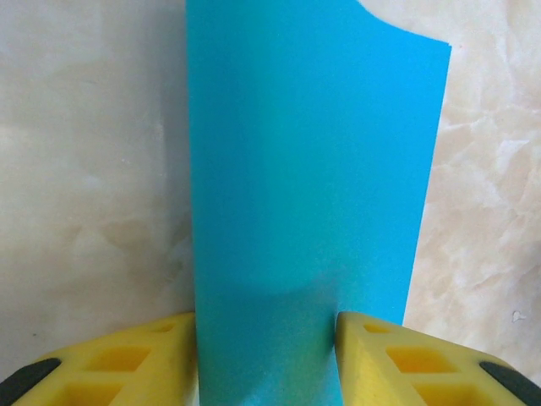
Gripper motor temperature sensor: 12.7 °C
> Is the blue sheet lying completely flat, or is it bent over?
It is bent over, with a rounded curve along its left side.
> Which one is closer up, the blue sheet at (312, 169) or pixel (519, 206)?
The blue sheet at (312, 169) is nearer.
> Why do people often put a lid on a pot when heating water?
A lid keeps heat and steam in, so the water boils faster.
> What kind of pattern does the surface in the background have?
It has a marble-like pattern of mottled beige and cream with faint veins.
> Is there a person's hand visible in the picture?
No, there isn't.
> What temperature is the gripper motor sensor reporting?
The gripper motor sensor reports 12.7 °C.
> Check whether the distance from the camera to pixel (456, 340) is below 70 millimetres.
No
